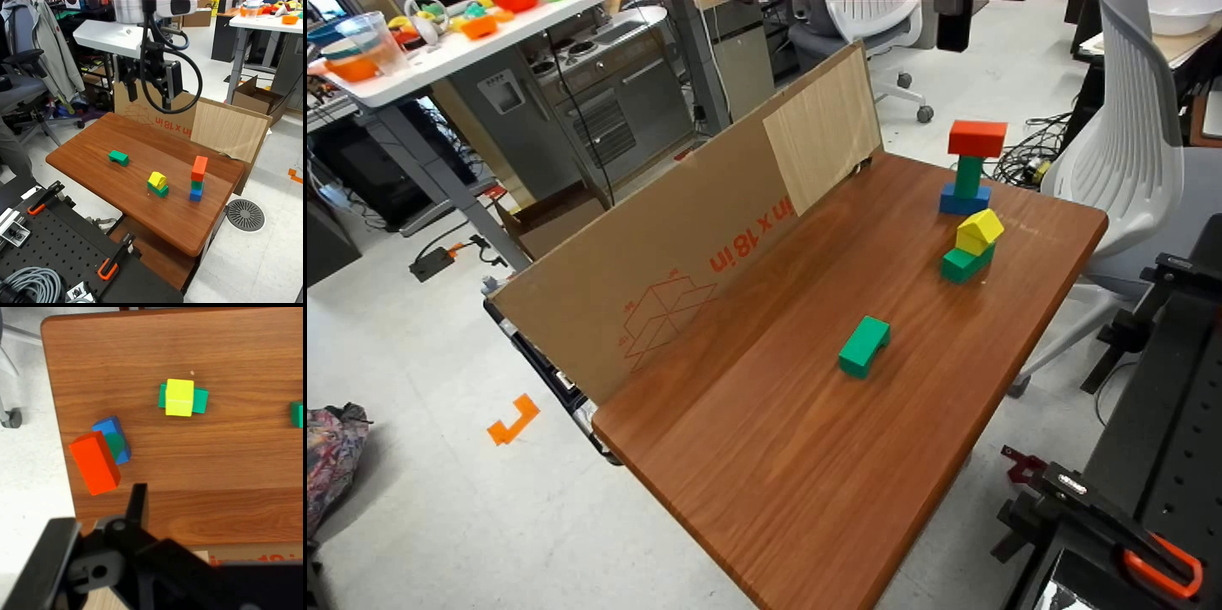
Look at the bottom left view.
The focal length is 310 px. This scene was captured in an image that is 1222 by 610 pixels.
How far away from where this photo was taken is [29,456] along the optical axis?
1.28 meters

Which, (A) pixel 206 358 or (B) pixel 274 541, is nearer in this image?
(A) pixel 206 358

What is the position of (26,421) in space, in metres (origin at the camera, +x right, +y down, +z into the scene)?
(-0.469, -0.138, 1.226)

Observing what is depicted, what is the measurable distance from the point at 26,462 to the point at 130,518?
1.26 meters

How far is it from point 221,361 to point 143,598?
13.40 inches

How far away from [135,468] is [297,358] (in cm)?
25.8

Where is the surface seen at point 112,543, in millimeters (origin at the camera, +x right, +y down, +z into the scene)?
(-13, 30, 110)

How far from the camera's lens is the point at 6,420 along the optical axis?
45.68 inches

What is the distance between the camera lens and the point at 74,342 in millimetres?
394

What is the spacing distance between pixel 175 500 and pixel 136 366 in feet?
0.65

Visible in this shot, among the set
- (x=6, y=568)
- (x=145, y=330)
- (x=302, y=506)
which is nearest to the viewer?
(x=145, y=330)

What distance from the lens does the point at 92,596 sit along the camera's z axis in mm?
446

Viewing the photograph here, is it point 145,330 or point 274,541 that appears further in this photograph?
point 274,541

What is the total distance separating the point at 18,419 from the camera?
1.20 m

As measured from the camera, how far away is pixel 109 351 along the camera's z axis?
392mm

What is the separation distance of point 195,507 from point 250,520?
0.282ft

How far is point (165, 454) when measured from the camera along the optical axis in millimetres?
433

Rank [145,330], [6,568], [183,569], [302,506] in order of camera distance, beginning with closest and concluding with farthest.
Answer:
[183,569]
[145,330]
[302,506]
[6,568]

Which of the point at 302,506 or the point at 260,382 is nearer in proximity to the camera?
the point at 260,382

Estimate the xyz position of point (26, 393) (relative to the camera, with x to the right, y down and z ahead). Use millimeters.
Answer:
(-453, -237, 1185)

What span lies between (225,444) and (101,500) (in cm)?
20.3

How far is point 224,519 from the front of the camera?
46.3cm

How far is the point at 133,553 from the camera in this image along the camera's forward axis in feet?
0.31
